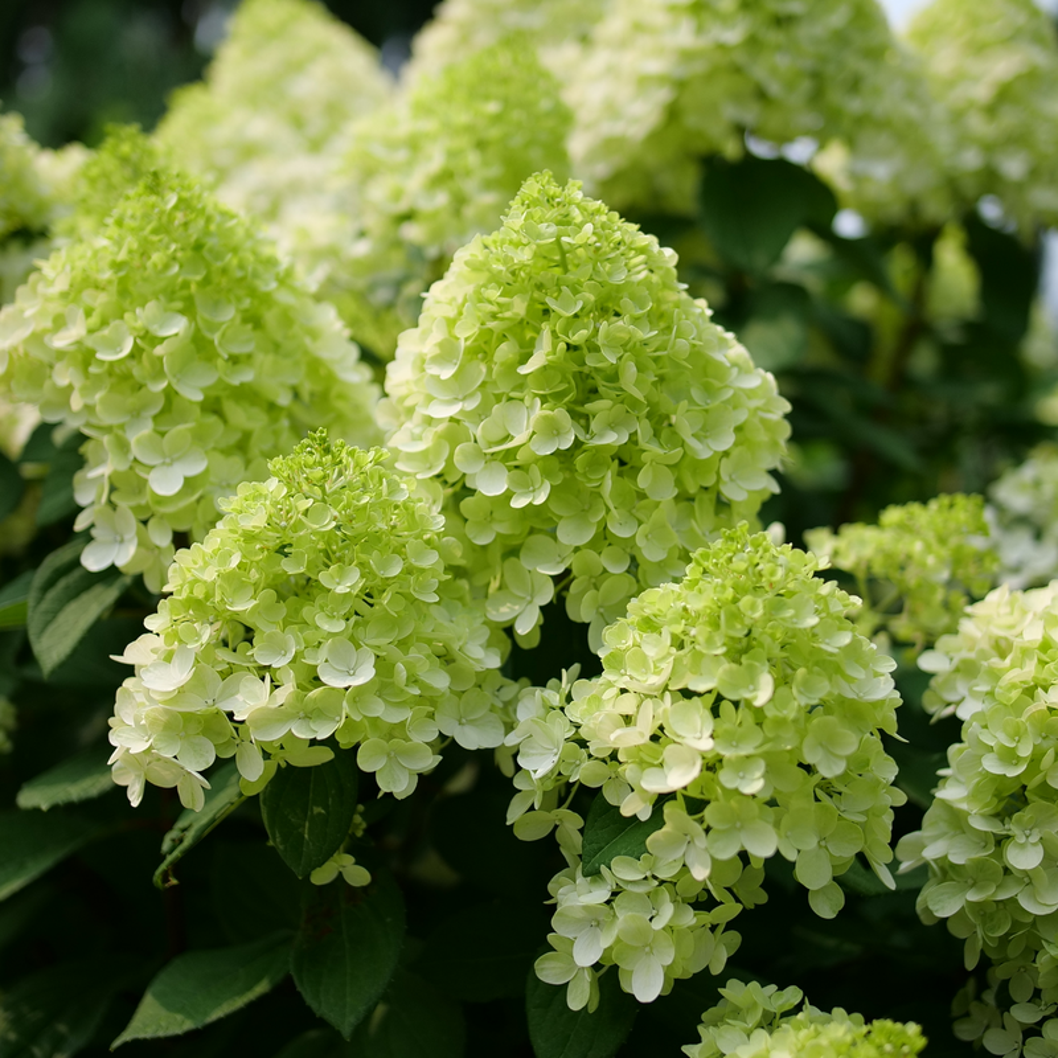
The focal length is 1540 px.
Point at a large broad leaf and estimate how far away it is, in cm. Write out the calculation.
Position in the image: (208, 987)
Endpoints: (113, 1044), (288, 947)
Span in pixels = √((288 - 113)² + (1044 - 947)²) = 200 px
Physical span ≈ 8.0 cm
Distance from the camera = focal length × physical span / span in pixels = 1540 × 8.0 / 200 = 61.6 cm
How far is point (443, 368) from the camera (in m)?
0.609
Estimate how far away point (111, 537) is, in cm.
64.9
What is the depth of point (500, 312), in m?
0.603
